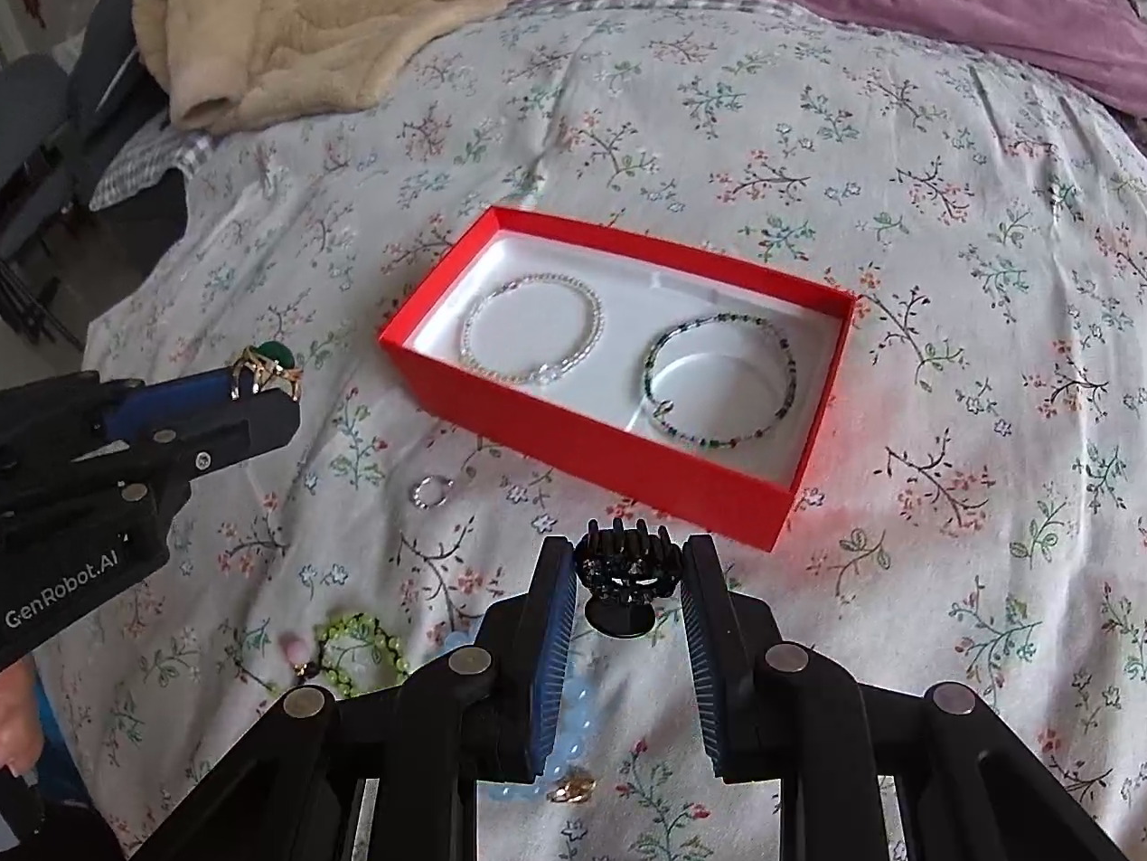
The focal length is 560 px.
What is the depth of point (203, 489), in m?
0.25
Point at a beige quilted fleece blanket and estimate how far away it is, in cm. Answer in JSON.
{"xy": [319, 24], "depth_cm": 49.0}
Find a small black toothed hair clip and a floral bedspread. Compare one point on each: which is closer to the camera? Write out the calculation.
Small black toothed hair clip: pixel (625, 567), depth ≈ 12.0 cm
Floral bedspread: pixel (1077, 494), depth ≈ 19.8 cm
Comparison: 12.0 < 19.8
Answer: small black toothed hair clip
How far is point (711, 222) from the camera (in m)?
0.31
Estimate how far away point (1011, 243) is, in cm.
27.3
